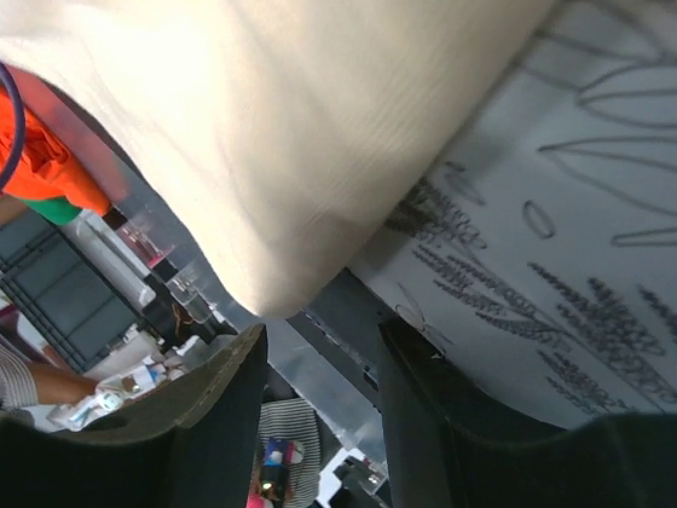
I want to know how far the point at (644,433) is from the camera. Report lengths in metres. About 0.033 metres from the camera.
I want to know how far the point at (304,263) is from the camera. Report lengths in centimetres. It's roughly 9.9 centimetres from the lens.
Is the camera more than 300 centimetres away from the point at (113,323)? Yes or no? No
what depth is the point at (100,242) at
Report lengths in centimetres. Close to 209.0 centimetres.
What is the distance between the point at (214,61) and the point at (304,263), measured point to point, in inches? Roughly 1.7 inches in a straight line.
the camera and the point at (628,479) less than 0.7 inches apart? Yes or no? No
